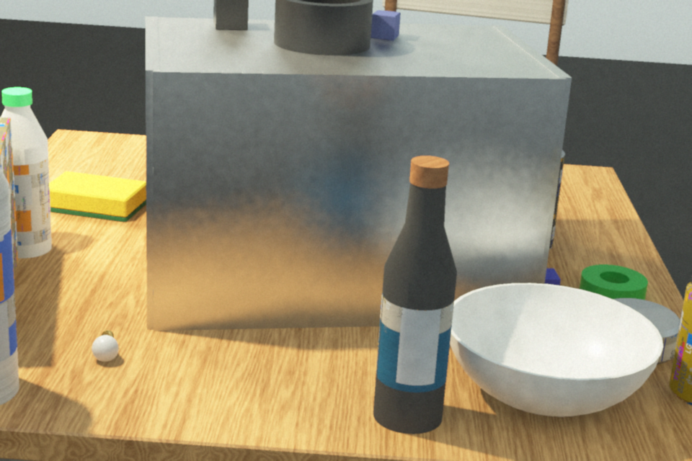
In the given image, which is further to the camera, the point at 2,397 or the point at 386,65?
the point at 386,65

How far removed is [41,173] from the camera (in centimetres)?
125.5

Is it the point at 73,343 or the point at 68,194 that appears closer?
the point at 73,343

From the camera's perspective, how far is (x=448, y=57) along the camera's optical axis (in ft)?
3.80

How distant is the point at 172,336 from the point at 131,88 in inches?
139.90

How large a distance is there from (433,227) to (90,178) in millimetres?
641

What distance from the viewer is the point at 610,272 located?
128.7 centimetres

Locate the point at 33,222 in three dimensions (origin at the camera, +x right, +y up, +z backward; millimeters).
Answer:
(-338, 8, -1265)

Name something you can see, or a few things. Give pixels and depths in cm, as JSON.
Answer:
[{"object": "bulb", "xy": [105, 346], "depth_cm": 105.6}]

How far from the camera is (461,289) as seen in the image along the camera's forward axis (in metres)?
1.17

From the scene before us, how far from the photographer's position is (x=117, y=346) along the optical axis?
1066 mm

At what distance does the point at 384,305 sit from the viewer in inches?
37.79

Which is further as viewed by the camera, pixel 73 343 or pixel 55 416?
pixel 73 343

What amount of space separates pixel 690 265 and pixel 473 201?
2.22 meters

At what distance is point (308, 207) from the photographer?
3.640 ft

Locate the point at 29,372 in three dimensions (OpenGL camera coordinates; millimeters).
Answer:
(-281, -127, -1042)

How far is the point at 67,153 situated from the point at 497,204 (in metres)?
0.72

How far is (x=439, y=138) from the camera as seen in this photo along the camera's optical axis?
110.5 cm
